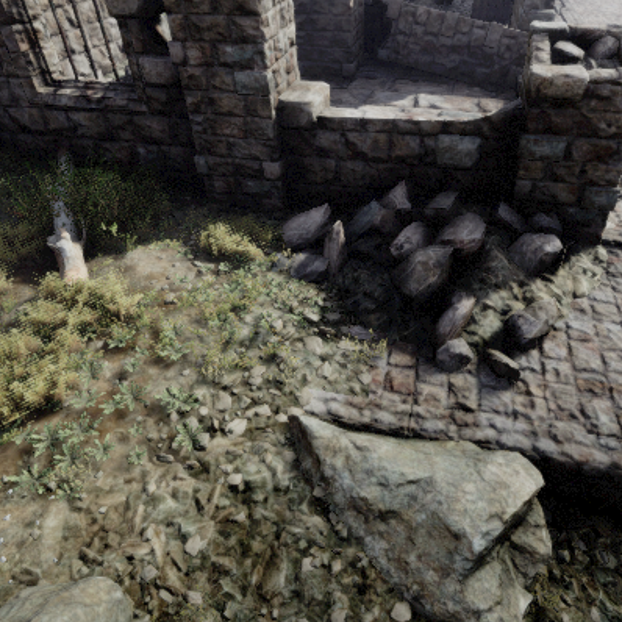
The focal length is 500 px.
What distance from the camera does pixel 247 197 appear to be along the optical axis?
784 centimetres

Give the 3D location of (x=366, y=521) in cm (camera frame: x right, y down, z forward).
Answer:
(47, 166, 428)

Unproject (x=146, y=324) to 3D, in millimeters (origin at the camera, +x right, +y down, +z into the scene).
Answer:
(-1814, 104, 5808)

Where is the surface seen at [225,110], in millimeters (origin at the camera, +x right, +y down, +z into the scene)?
(-1197, -2875, 6900)

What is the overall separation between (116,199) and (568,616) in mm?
6699

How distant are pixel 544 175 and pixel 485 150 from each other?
2.83 ft

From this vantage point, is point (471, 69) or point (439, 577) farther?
point (471, 69)

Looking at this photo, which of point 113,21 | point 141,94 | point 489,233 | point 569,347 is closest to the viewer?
point 569,347

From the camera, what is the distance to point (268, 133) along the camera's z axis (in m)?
6.97

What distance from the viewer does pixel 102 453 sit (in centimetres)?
464

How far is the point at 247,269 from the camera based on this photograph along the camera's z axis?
6737 millimetres

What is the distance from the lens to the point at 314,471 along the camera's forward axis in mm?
4611

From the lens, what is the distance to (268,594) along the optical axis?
3967 millimetres

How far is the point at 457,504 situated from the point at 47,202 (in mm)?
6373

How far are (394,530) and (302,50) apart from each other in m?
10.1

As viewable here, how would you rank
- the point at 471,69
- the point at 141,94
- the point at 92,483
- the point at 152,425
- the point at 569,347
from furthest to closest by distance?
1. the point at 471,69
2. the point at 141,94
3. the point at 569,347
4. the point at 152,425
5. the point at 92,483

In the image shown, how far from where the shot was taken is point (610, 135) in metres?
5.69

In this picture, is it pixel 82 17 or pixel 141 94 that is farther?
pixel 82 17

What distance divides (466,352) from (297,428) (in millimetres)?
2046

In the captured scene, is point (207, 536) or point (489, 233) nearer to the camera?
point (207, 536)

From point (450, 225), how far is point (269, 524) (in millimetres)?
4042

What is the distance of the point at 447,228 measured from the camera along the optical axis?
247 inches

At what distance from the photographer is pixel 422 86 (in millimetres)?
10374
